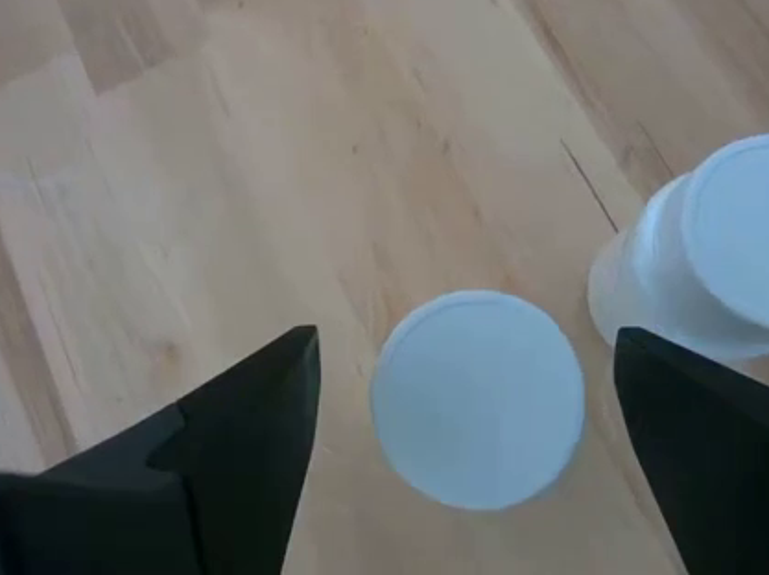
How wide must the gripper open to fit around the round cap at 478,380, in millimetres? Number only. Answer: 36
